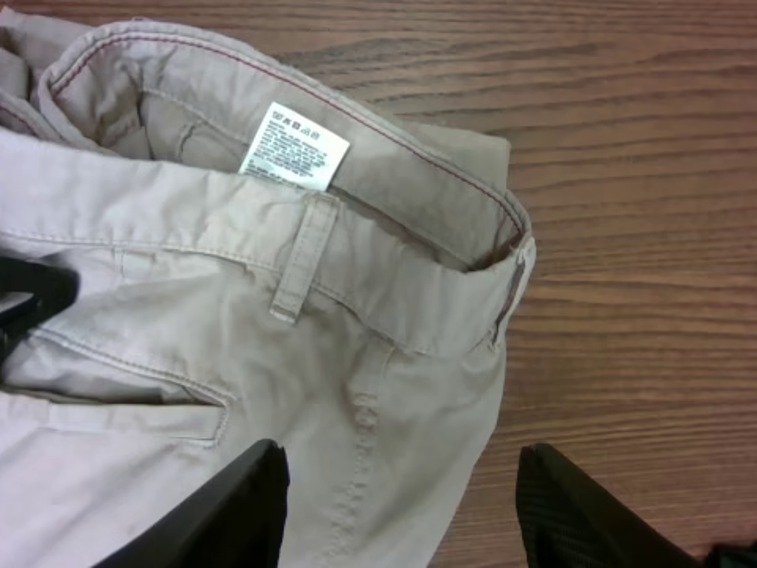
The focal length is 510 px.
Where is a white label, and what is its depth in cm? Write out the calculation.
Location: (295, 150)
Edges: (254, 136), (333, 175)
Span in the image = √((333 - 254)² + (175 - 136)²) = 88 px
Physical span ≈ 3.9 cm
Distance = focal length · physical span / span in the image = 510 · 3.9 / 88 = 22.6 cm
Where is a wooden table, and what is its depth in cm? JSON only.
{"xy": [658, 95], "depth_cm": 26.3}
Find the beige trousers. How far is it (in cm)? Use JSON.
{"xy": [216, 363], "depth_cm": 22.2}
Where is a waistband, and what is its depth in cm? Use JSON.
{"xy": [372, 270], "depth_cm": 23.2}
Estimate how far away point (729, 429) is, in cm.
29.2
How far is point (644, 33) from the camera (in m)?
0.258
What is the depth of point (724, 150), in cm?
27.0
